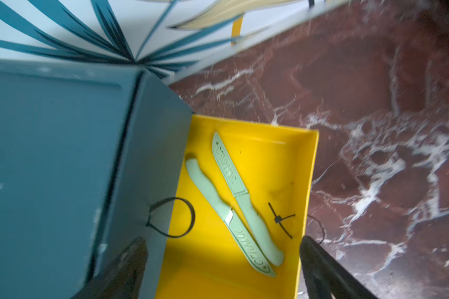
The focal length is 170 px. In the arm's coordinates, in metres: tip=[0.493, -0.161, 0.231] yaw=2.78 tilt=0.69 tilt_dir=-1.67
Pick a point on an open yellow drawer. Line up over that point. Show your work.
Open yellow drawer: pixel (306, 165)
Where the gripper would land: (243, 209)
Gap right in the picture ≈ 0.067 m
Gap up in the picture ≈ 0.046 m
Picture right, in the arm's axes = (cos(yaw), sin(yaw)) = (cos(2.78), sin(2.78)) = (-0.935, 0.354)
Picture up, in the arm's axes = (-sin(yaw), cos(yaw)) = (-0.354, -0.935)
Move = gap right × picture right + gap up × picture up = 0.067 × (-0.935, 0.354) + 0.046 × (-0.354, -0.935) = (-0.079, -0.019) m
Target = tip + move = (0.493, -0.161) + (-0.079, -0.019) = (0.414, -0.180) m
Distance to move = √((-0.079)² + (-0.019)²) = 0.081 m
Lined up already (within 0.02 m)? 0.081 ≥ 0.02, so no
